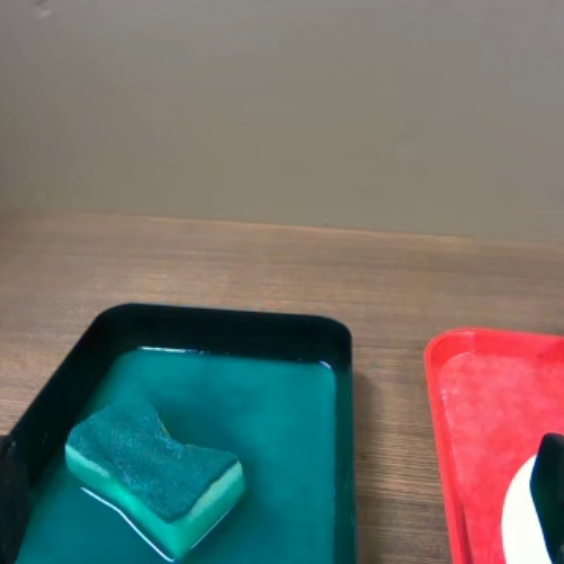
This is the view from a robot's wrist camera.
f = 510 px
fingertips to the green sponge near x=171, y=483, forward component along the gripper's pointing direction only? 114 millimeters
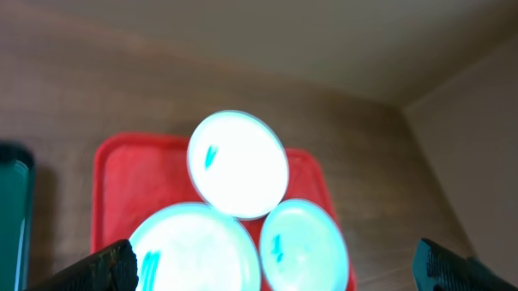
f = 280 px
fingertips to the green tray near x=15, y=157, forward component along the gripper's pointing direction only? 211 millimeters
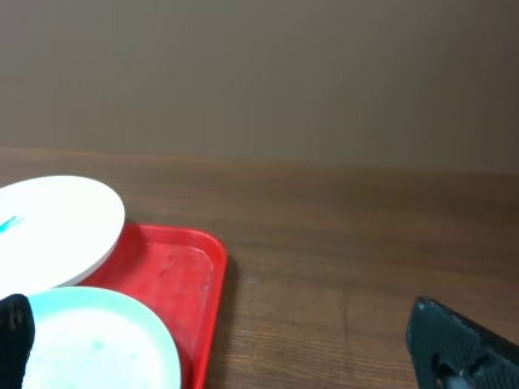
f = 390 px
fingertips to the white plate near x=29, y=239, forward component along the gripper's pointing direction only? 274 millimeters
